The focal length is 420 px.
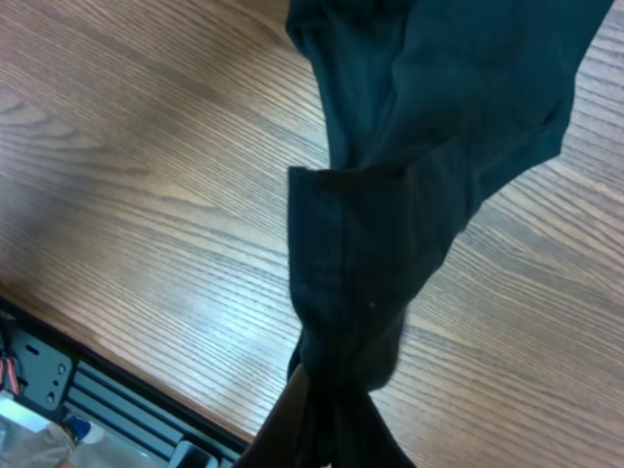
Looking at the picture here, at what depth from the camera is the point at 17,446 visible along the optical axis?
0.471 meters

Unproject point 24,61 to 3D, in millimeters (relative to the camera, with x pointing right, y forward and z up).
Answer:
(-269, 398, 161)

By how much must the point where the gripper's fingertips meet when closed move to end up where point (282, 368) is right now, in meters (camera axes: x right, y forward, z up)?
(-0.030, 0.309, -0.094)

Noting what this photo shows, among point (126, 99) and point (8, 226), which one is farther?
point (8, 226)

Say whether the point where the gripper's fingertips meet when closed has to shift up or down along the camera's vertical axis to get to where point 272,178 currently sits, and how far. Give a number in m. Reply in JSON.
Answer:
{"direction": "up", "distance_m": 0.082}

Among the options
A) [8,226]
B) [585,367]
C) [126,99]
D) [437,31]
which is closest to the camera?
[437,31]

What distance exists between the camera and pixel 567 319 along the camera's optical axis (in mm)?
337

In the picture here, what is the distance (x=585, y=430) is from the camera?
35.1cm

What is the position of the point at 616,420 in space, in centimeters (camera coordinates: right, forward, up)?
(25.6, 34.3, -15.6)

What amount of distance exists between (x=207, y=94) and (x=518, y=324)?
1.077 feet

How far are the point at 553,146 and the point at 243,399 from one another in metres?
0.356

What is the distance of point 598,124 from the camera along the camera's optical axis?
1.001 feet

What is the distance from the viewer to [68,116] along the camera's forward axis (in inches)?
15.73

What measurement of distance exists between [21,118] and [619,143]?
52.2cm

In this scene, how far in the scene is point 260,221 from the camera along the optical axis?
0.378 meters

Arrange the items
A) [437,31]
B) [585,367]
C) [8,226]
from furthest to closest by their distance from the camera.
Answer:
[8,226]
[585,367]
[437,31]

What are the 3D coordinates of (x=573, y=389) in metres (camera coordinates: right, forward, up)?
(0.221, 0.346, -0.131)

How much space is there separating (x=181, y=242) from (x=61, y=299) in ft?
0.512

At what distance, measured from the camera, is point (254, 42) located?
13.74 inches

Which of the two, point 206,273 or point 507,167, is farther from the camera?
point 206,273

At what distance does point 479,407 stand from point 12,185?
0.496 meters

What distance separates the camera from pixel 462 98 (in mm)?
297

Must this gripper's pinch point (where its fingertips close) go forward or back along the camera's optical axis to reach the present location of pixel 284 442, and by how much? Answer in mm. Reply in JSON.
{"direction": "back", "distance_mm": 36}

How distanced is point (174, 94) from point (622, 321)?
41.8 cm

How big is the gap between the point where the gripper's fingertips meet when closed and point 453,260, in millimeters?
277

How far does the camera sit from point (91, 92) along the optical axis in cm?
39.0
